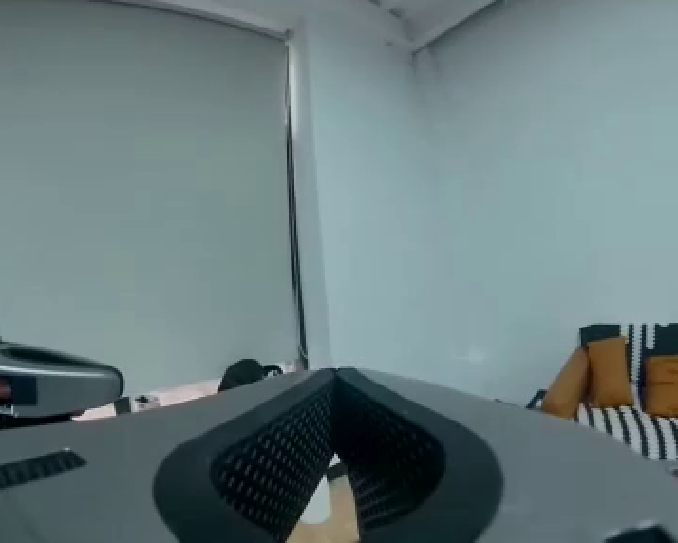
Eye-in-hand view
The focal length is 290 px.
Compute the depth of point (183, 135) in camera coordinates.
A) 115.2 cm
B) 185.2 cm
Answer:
A)
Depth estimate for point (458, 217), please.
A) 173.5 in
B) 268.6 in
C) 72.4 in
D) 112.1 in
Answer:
C)
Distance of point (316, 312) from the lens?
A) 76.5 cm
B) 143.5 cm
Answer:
B)
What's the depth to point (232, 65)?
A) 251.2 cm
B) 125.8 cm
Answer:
B)
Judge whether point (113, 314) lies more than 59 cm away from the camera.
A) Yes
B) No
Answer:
A)
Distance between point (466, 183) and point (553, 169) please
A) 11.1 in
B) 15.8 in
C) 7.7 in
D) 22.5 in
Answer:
D)
